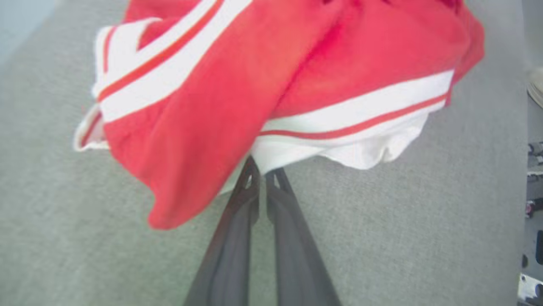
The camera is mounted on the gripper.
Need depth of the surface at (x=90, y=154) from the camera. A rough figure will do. 5 inches
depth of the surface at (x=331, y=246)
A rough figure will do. 5 inches
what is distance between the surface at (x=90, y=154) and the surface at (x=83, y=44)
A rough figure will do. 4 inches
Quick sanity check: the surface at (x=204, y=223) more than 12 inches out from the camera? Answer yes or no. No
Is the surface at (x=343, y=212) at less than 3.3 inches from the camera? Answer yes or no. No
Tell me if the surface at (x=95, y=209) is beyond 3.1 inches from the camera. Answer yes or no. Yes
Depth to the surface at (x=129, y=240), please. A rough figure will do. 5 inches
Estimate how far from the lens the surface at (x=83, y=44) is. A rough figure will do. 7 inches
